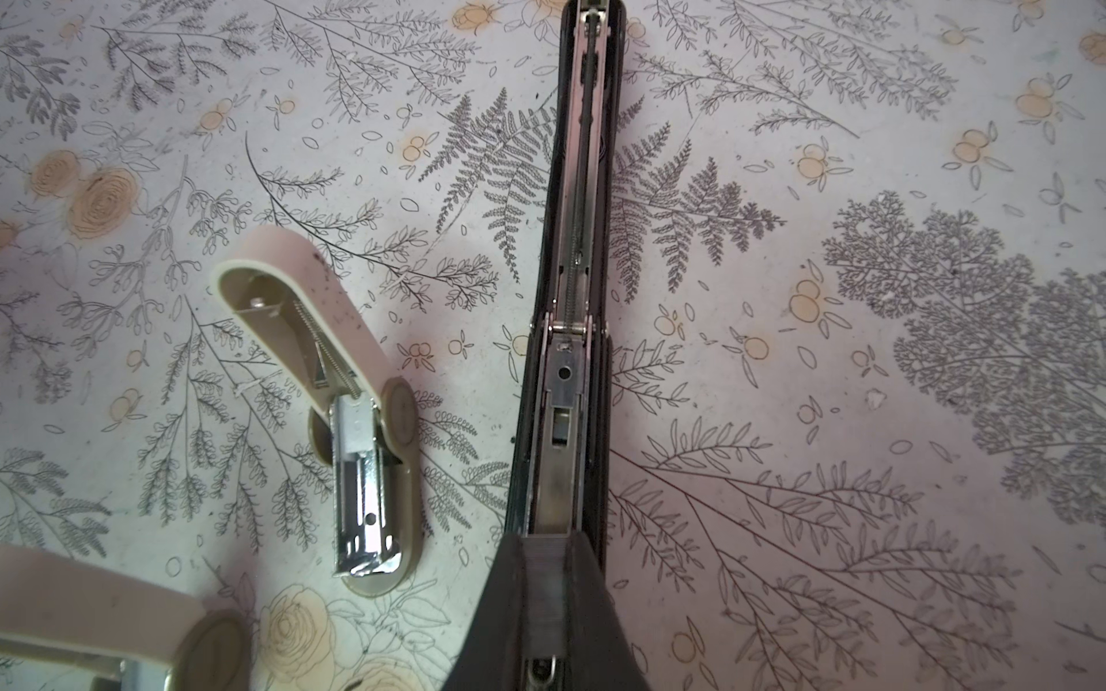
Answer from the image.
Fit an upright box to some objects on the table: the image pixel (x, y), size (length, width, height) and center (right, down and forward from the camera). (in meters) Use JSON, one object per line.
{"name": "beige stapler", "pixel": [362, 421], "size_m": [0.090, 0.031, 0.072], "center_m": [-0.065, 0.025, 0.114]}

